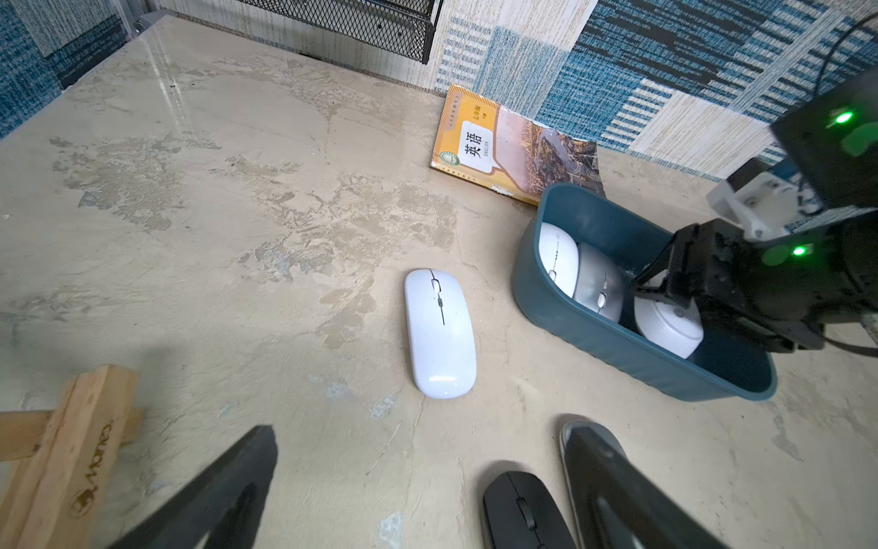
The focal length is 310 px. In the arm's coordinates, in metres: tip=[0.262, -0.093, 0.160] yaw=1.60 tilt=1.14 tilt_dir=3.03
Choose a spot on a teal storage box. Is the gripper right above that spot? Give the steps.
Teal storage box: pixel (593, 342)
Where the gripper would land: (364, 480)
Error right in the picture: about 0.198 m
Error up in the picture: about 0.102 m
Picture right, in the arm's axes = (cos(yaw), sin(yaw)) = (cos(1.60), sin(1.60)) = (-0.029, 1.000)
Picture up, in the arm's axes = (-sin(yaw), cos(yaw)) = (-1.000, -0.029)
Move = error right * picture right + error up * picture up = 0.198 * (-0.029, 1.000) + 0.102 * (-1.000, -0.029) = (-0.108, 0.195) m
Target = tip + move = (0.262, -0.093) + (-0.108, 0.195) = (0.154, 0.102) m
Distance to move = sqrt((-0.108)^2 + 0.195^2) = 0.223 m
Lined up (within 0.02 m)? 0.223 >= 0.02, so no
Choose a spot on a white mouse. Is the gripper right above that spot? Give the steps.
White mouse: pixel (665, 328)
Where the gripper would land: (364, 480)
Error right in the picture: about 0.262 m
Error up in the picture: about 0.112 m
Picture right, in the arm's axes = (cos(yaw), sin(yaw)) = (cos(1.60), sin(1.60)) = (-0.029, 1.000)
Picture up, in the arm's axes = (-sin(yaw), cos(yaw)) = (-1.000, -0.029)
Move = error right * picture right + error up * picture up = 0.262 * (-0.029, 1.000) + 0.112 * (-1.000, -0.029) = (-0.120, 0.259) m
Target = tip + move = (0.262, -0.093) + (-0.120, 0.259) = (0.142, 0.166) m
Distance to move = sqrt((-0.120)^2 + 0.259^2) = 0.285 m
Lined up (within 0.02 m)? 0.285 >= 0.02, so no
